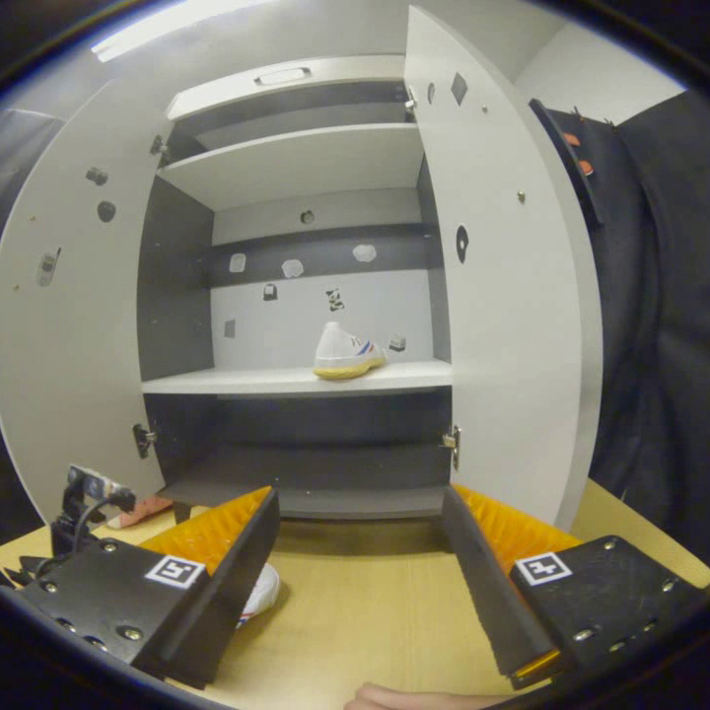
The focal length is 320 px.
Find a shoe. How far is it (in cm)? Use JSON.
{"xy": [347, 356], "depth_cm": 40.0}
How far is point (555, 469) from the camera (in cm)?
14.4
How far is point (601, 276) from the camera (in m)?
0.69
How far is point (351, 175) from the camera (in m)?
0.58
